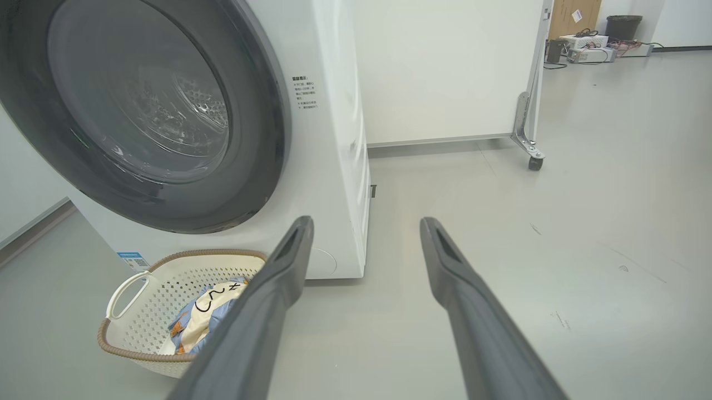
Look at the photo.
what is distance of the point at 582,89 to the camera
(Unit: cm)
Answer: 155.2 cm
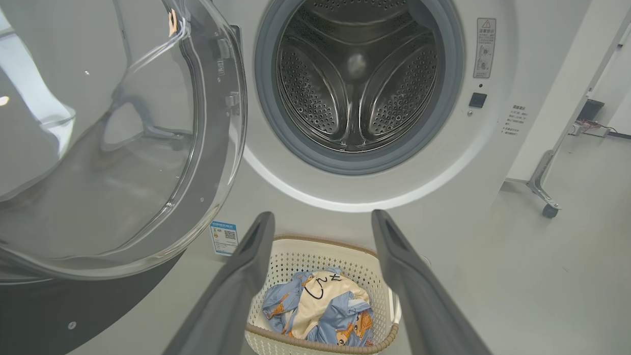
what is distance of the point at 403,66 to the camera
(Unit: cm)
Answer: 39.6 cm
